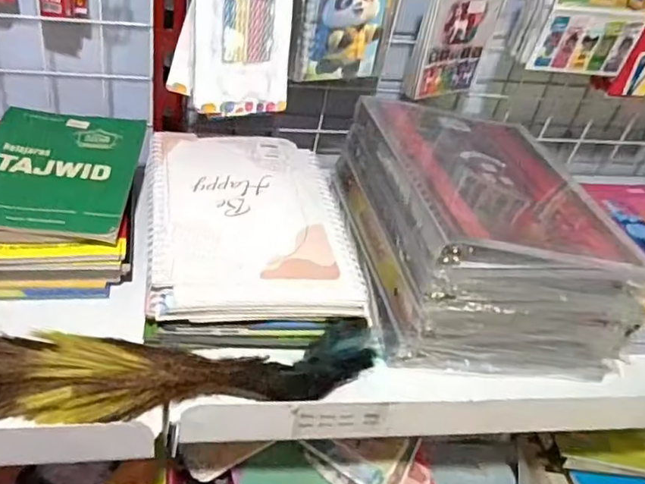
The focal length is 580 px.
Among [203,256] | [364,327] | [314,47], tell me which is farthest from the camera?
[314,47]

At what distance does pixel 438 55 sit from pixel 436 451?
0.42m

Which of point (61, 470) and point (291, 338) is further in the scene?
point (61, 470)

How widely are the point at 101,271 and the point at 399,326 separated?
237 millimetres

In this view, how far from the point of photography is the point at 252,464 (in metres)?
0.56

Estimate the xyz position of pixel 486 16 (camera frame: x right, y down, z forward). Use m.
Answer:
(0.161, -0.227, 0.594)

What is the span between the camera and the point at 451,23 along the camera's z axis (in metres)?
0.57

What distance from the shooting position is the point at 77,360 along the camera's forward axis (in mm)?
361

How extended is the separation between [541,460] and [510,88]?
0.44 meters

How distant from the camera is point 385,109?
1.890ft

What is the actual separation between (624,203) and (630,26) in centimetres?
19.4

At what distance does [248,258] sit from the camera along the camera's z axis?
0.43 m

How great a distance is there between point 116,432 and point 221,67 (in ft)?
0.99

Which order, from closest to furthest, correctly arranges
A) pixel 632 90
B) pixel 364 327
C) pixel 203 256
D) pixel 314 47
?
pixel 203 256 < pixel 364 327 < pixel 314 47 < pixel 632 90

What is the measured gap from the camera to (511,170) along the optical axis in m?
0.54

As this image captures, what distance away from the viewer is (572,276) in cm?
44.9

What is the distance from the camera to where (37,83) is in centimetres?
63.5

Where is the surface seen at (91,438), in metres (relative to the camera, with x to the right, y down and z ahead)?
(-0.154, 0.130, 0.373)

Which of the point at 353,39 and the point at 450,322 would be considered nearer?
the point at 450,322

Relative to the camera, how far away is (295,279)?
1.419 feet

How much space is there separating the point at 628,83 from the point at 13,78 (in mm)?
684

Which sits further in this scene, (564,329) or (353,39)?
(353,39)

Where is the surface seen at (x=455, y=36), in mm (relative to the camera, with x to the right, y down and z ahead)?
(130, -206, 588)
